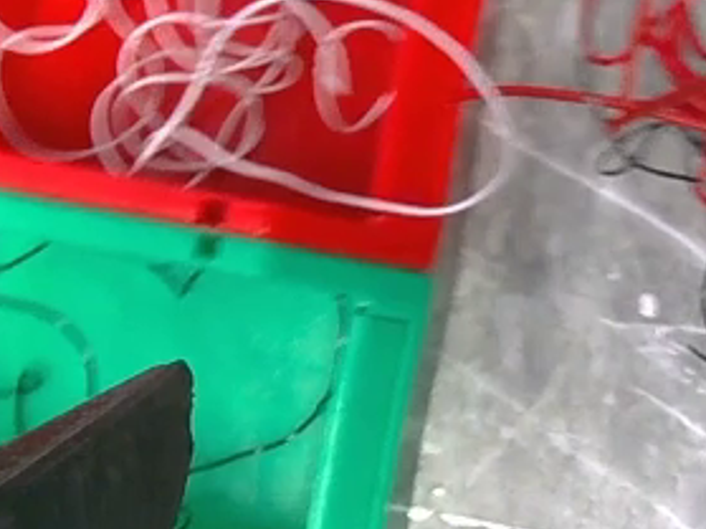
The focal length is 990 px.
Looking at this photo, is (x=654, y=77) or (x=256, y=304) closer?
(x=654, y=77)

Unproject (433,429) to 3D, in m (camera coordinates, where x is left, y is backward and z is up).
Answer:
(-0.029, -0.343, -0.057)

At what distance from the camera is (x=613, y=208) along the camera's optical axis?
0.332m

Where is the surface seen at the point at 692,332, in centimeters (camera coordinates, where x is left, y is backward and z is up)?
(-11.5, -32.5, -2.3)

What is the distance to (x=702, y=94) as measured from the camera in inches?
11.66

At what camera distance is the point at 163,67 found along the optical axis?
35.1 centimetres

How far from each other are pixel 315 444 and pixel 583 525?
9.7cm

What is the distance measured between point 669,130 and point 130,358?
0.673ft

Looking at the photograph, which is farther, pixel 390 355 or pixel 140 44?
pixel 140 44

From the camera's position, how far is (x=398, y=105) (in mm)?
303

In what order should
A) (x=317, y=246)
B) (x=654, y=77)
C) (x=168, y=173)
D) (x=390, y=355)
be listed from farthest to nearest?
1. (x=168, y=173)
2. (x=654, y=77)
3. (x=390, y=355)
4. (x=317, y=246)

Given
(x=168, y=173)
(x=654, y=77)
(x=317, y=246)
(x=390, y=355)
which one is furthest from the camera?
(x=168, y=173)

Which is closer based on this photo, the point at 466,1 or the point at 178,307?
the point at 466,1

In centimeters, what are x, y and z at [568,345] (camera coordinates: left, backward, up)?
(-7.4, -33.4, -2.8)

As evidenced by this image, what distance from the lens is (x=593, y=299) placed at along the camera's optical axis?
33.3 cm

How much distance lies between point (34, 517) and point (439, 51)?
23.1 centimetres

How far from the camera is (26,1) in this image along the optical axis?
358 mm

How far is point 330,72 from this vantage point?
34.7 cm

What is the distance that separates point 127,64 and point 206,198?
8.9 cm

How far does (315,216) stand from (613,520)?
14.7 cm

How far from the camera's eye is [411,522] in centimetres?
34.4

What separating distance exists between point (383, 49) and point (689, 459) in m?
0.175

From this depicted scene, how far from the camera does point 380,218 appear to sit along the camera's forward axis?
0.302 meters
